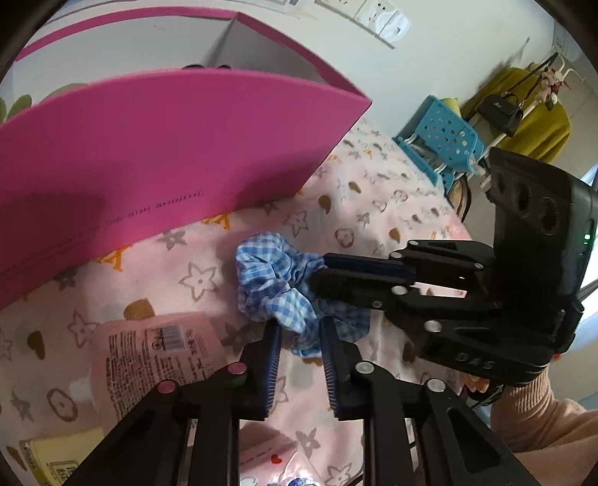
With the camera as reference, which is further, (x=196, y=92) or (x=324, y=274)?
(x=324, y=274)

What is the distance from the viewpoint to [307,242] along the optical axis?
0.562ft

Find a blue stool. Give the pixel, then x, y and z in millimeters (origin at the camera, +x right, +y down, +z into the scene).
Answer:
(441,140), at (473, -357, 632)

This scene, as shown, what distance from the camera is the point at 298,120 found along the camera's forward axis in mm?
114

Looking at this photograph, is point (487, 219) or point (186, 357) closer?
point (186, 357)

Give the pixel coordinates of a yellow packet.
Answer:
[47,460]

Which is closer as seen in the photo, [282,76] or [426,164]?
[282,76]

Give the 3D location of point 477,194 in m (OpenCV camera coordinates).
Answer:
(1.020, -0.304, 1.050)

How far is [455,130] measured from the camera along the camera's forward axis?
0.576 m

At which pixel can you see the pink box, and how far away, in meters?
(154, 155), 0.079 meters

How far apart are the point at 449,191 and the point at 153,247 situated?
1.131 metres

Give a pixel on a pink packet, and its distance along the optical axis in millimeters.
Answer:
(154, 357), 81 millimeters

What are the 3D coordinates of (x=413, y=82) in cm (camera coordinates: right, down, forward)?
(32.3, -47.1, 50.1)

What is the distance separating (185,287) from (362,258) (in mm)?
105

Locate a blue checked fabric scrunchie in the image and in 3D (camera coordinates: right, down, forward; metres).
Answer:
[275, 277], at (-0.013, 0.019, 0.125)

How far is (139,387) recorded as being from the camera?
6.8cm

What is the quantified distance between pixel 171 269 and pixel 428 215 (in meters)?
0.326

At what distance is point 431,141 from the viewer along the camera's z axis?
26.17 inches

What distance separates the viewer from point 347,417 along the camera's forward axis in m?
0.059

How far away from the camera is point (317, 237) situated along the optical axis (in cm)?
17.9

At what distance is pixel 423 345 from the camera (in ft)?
0.284

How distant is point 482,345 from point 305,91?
14.4 cm
